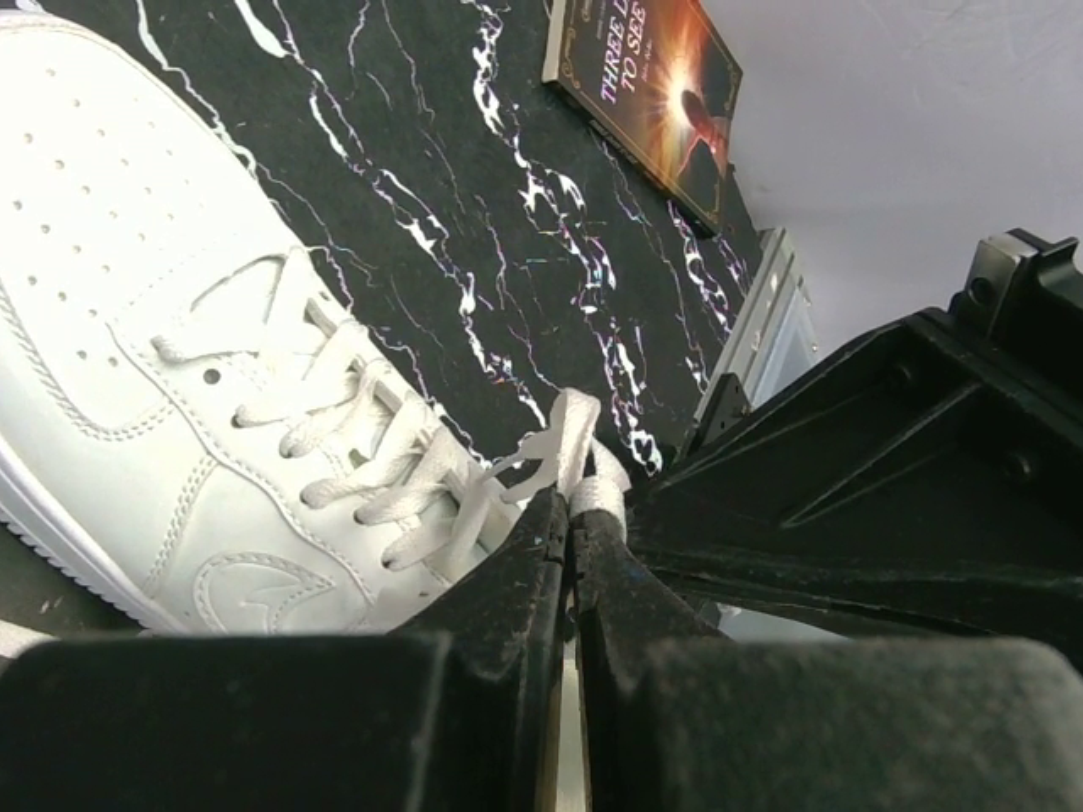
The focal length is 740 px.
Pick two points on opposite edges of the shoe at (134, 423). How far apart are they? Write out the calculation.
Real span ≈ 11.2 cm
Edges: (40, 552), (282, 224)
Apparent span = √((282 - 40)² + (552 - 224)²) = 408 px
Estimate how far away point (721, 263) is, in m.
0.589
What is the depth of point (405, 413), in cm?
20.1
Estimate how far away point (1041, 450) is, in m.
0.134
